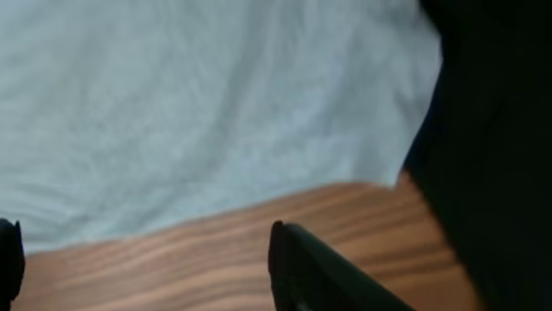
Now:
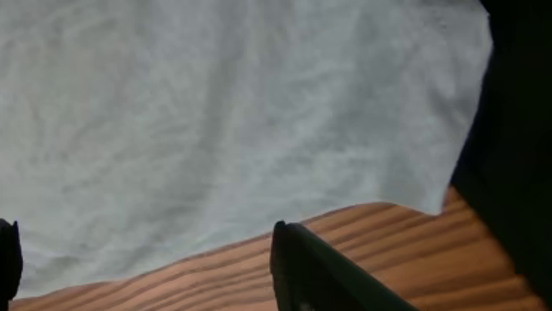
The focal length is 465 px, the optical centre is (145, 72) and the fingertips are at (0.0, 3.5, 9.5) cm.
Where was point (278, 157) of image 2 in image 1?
[277, 139]
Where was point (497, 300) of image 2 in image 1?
[432, 268]
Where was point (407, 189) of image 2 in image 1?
[373, 167]
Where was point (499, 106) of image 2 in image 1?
[444, 108]
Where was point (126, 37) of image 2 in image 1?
[169, 32]
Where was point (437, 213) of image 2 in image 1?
[393, 189]
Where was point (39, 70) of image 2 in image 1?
[92, 52]
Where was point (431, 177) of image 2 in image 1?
[391, 158]
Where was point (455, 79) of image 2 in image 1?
[414, 86]
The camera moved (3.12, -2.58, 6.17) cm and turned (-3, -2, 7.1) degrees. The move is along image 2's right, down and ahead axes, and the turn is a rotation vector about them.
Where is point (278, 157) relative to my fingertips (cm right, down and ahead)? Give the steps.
Same point in image 1: (277, 139)
Lens distortion: small
Corrected for the turn = (277, 139) rotated by (3, 2, -7.1) degrees = (300, 97)
Parallax in y = 97 - 157 = -60 px
Pixels from centre = 97 - 72 = 25 px
Depth = (focal length * move down - pixels from centre * move ahead) / parallax = (465 * (-2.58) - 25 * 6.17) / (-60) = (-1199.7 - 154.25) / (-60) = -1353.95 / (-60) = 22.6 cm
Right of the camera = (x - centre x) * depth / focal length = (278 - 145) * 22.6 / 465 = 6.5 cm
Down from the camera = (y - centre y) * depth / focal length = (157 - 72) * 22.6 / 465 = 4.1 cm
From the fingertips = (right, down, depth) - fingertips = (6.5, 4.1, 22.6) - (0.0, 3.5, 9.5) = (6.5, 0.6, 13.1) cm
Between the fingers? no
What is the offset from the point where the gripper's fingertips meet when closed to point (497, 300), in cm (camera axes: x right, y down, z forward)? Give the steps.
Same point in image 1: (432, 268)
Lens distortion: small
Corrected for the turn = (432, 268) rotated by (3, 2, -7.1) degrees = (470, 206)
Parallax in y = 206 - 300 = -94 px
Pixels from centre = 206 - 72 = 134 px
Depth = (focal length * move down - pixels from centre * move ahead) / parallax = (465 * (-2.58) - 134 * 6.17) / (-94) = (-1199.7 - 826.78) / (-94) = -2026.48 / (-94) = 21.6 cm
Right of the camera ~ 16.6 cm
Down from the camera ~ 10.7 cm
From the fingertips = (right, down, depth) - fingertips = (16.6, 10.7, 21.6) - (0.0, 3.5, 9.5) = (16.6, 7.2, 12.1) cm
Between the fingers? no
